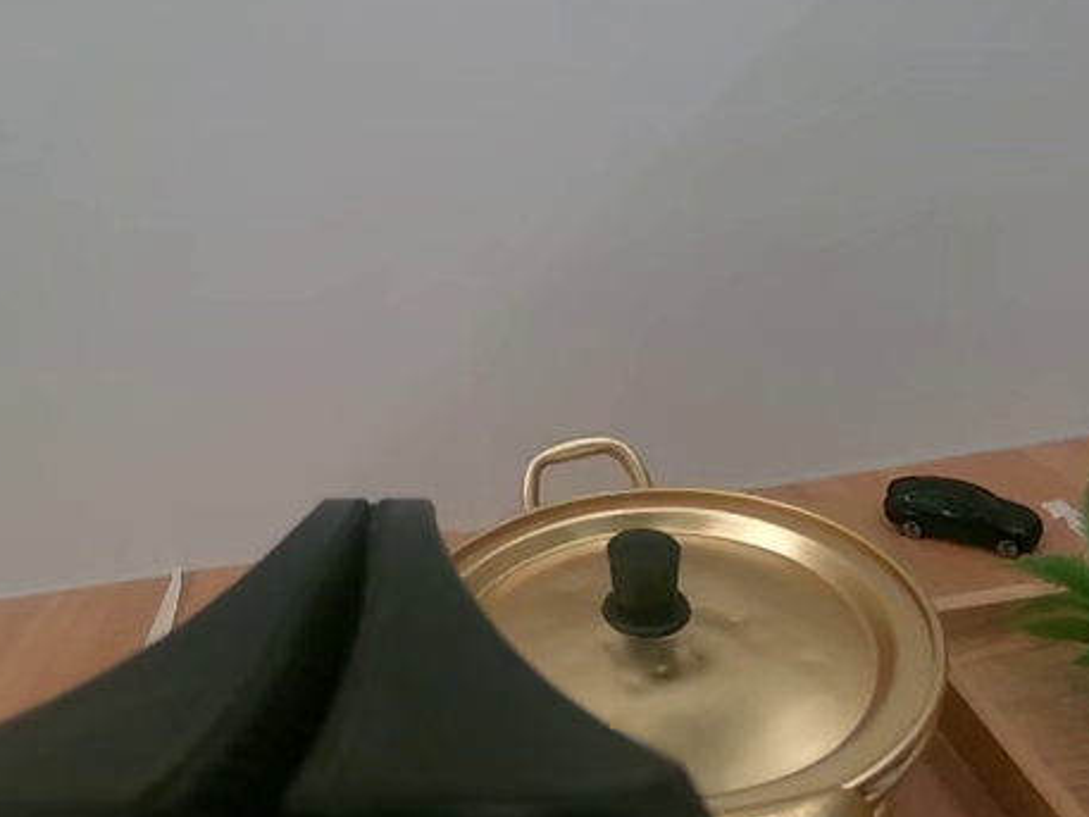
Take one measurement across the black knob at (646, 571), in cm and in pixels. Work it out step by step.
Actual size ~ 3.3 cm
Opposite edges: (646, 529), (646, 637)
Apparent size = 637 - 529 = 108 px
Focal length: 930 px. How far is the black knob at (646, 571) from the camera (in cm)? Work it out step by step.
Depth = focal length * actual size / apparent size = 930 * 3.3 / 108 = 28.4 cm
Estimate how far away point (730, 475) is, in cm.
52.1
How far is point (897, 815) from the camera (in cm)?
30.4
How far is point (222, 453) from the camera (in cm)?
49.8
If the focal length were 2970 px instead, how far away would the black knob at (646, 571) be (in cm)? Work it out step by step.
Depth = focal length * actual size / apparent size = 2970 * 3.3 / 108 = 90.8 cm
